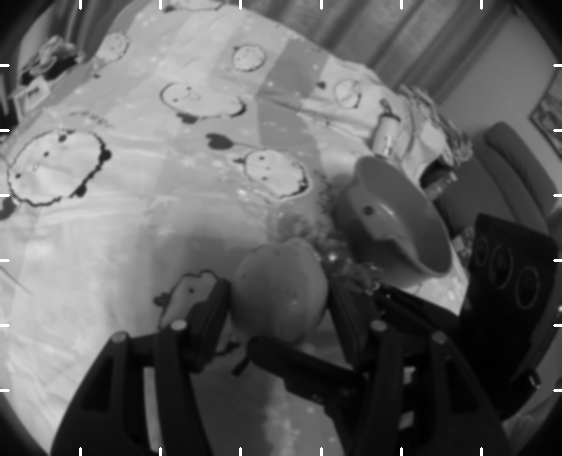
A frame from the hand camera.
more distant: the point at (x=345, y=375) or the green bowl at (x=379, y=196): the green bowl at (x=379, y=196)
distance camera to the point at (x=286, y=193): 27 cm
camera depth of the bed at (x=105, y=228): 14 cm
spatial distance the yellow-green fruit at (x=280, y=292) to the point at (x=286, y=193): 19 cm
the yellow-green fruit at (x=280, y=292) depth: 10 cm
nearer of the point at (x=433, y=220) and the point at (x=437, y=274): the point at (x=437, y=274)
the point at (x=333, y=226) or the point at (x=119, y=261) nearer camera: the point at (x=119, y=261)
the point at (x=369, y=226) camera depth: 20 cm
